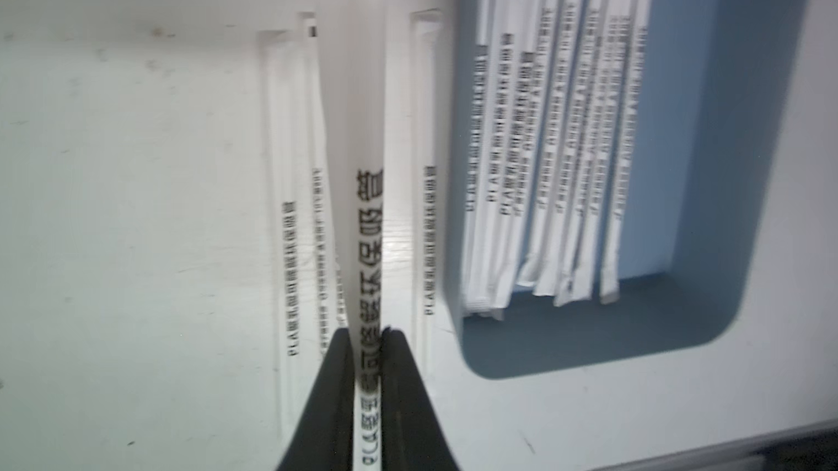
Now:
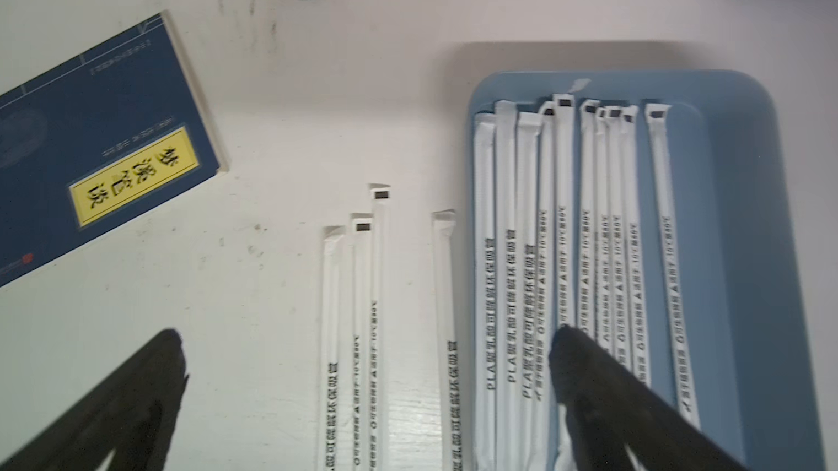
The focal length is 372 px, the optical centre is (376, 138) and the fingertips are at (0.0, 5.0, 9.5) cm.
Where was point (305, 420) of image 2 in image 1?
[257, 265]
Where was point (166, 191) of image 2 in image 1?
out of view
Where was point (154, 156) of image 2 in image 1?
out of view
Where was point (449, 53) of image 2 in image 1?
out of view
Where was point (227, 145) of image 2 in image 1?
out of view
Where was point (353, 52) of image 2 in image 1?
out of view
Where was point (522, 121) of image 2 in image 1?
out of view
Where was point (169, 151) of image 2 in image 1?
out of view
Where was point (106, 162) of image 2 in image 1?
out of view
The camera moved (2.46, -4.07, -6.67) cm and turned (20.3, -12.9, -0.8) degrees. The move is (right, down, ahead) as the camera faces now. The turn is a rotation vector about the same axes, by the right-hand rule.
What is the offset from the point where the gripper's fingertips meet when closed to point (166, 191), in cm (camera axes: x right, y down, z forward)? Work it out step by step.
Match in image 1: out of view, so can't triangulate
Depth ~ 26.3 cm
Right of the camera ~ -14.9 cm
Down from the camera ~ 3.6 cm
From the fingertips = (right, down, depth) - fingertips = (-14.9, 3.6, 26.3) - (0.0, 5.0, 9.5) = (-14.9, -1.4, 16.8) cm
Between the fingers? no
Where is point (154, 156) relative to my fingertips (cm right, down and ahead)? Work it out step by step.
Match in image 1: out of view, so can't triangulate
Depth ~ 26.7 cm
Right of the camera = (x - centre x) * depth / focal length = (154 - 376) * 26.7 / 372 = -15.9 cm
Down from the camera = (y - centre y) * depth / focal length = (156 - 138) * 26.7 / 372 = 1.3 cm
From the fingertips = (right, down, depth) - fingertips = (-15.9, 1.3, 26.7) - (0.0, 5.0, 9.5) = (-15.9, -3.7, 17.2) cm
Between the fingers? no
